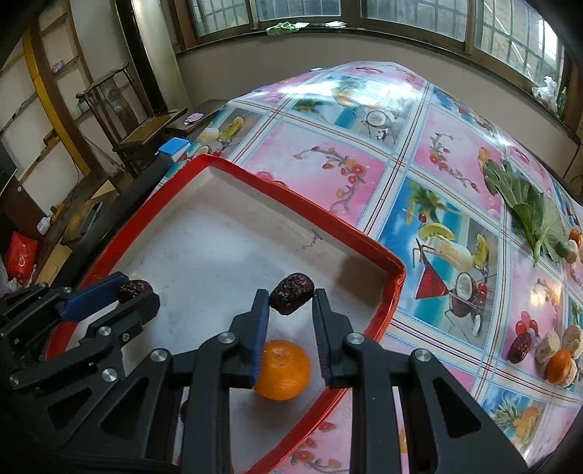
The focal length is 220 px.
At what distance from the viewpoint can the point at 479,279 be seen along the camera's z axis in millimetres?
136

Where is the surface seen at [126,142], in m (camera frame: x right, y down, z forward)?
(-0.994, -0.601, 1.011)

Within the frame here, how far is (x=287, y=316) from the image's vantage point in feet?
0.457

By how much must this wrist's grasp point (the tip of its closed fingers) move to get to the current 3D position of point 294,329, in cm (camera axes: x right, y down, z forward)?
(0.3, 2.0, 0.6)

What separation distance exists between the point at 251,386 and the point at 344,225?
0.107 meters

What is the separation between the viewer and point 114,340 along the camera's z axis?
0.073 m

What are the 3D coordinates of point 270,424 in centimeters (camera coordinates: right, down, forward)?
(-1.1, 11.3, 10.3)

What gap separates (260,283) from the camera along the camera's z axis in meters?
0.152

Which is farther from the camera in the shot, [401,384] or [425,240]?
[425,240]

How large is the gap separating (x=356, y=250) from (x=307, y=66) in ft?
3.967

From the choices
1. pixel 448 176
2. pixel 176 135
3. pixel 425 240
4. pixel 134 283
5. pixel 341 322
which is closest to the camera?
pixel 341 322

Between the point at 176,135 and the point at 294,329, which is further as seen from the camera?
the point at 176,135

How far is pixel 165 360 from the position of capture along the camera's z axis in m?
0.061

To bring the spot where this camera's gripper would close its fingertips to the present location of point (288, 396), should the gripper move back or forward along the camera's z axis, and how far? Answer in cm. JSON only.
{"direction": "back", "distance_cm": 3.3}

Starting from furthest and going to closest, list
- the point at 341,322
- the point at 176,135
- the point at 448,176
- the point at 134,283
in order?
the point at 176,135 → the point at 448,176 → the point at 134,283 → the point at 341,322

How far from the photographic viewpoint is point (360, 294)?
0.468ft

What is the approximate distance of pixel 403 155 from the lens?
193 millimetres

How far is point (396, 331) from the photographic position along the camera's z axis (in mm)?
130

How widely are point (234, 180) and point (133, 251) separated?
115mm

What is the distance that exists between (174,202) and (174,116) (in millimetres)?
1278

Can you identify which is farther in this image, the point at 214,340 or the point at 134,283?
the point at 134,283

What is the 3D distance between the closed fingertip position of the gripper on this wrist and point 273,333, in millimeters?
26

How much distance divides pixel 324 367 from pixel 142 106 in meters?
1.783

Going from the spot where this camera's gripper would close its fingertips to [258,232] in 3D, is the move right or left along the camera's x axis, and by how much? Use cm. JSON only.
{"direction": "left", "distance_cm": 2.4}

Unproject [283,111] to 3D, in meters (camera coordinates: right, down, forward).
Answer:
(-0.006, -0.147, 0.226)

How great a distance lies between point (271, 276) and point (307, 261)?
0.090 feet

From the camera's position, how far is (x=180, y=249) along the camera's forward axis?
0.560ft
